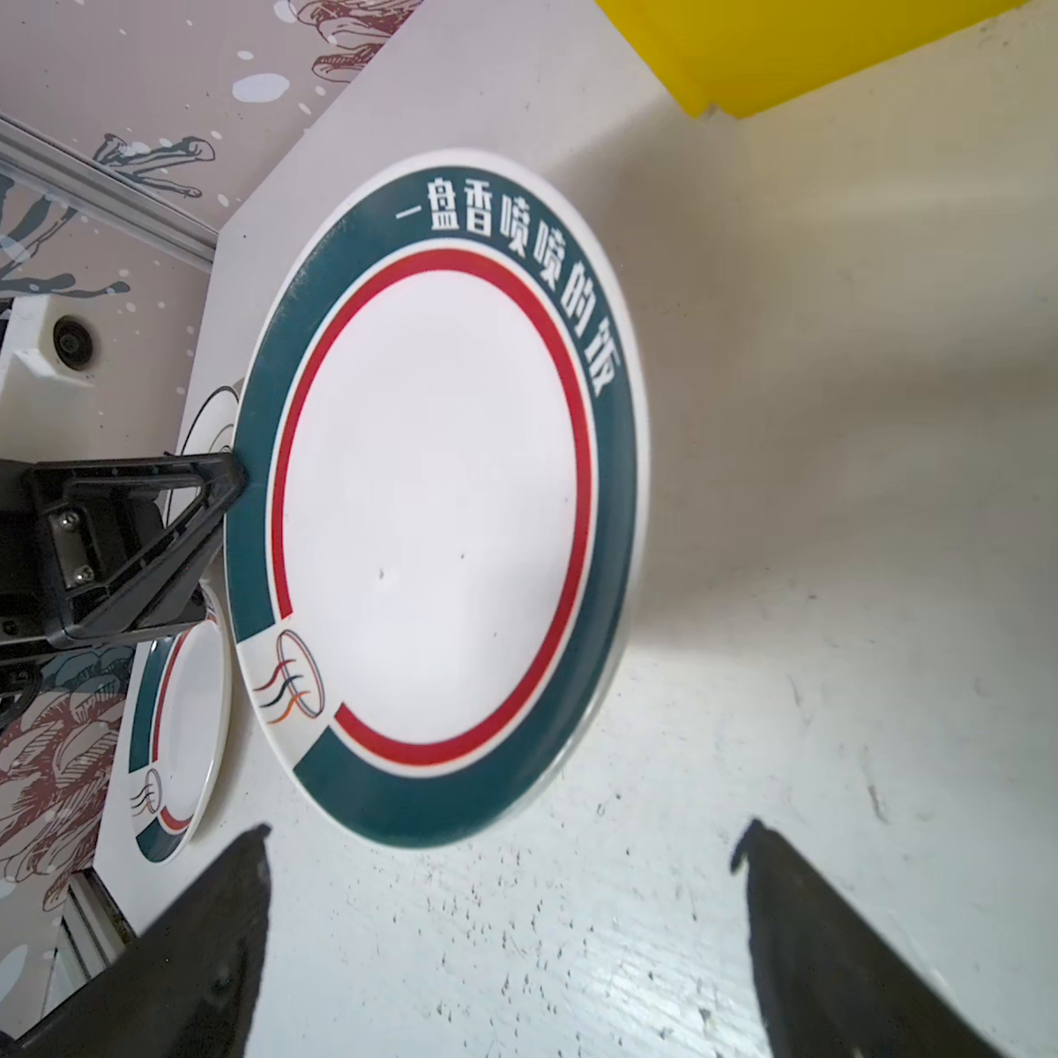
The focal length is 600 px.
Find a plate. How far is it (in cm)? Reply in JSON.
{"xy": [437, 519], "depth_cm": 16.1}
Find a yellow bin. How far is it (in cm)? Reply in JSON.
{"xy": [743, 53], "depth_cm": 19.8}
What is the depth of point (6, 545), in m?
0.22
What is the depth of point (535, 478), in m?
0.14
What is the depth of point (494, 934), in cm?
23.7
